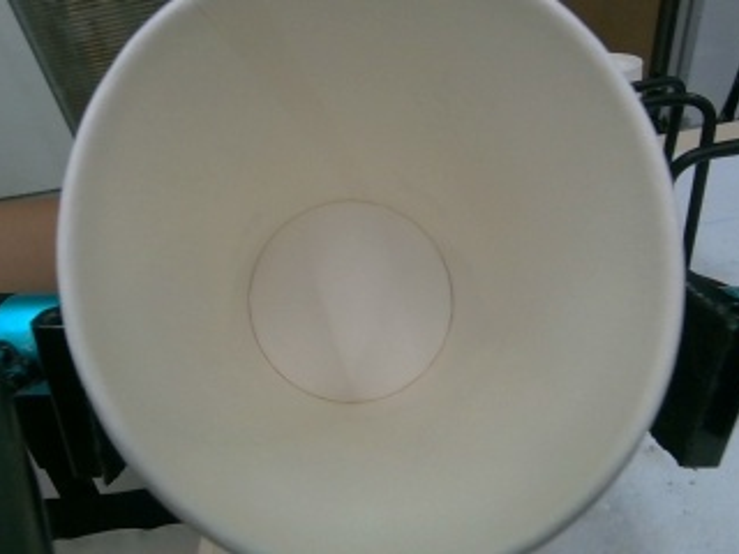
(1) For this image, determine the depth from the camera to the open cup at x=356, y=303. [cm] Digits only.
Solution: 10
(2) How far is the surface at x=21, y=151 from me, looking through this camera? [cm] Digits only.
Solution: 198
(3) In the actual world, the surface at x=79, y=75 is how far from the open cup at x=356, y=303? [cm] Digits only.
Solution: 221
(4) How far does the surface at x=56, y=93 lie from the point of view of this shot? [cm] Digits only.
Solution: 187
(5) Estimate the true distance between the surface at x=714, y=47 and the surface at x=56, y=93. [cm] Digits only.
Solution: 237
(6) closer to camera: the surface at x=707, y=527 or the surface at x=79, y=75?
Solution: surface at x=707, y=527
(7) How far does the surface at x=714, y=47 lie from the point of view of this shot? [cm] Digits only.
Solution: 174
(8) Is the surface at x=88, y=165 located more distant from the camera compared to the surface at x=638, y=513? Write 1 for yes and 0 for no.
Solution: 0
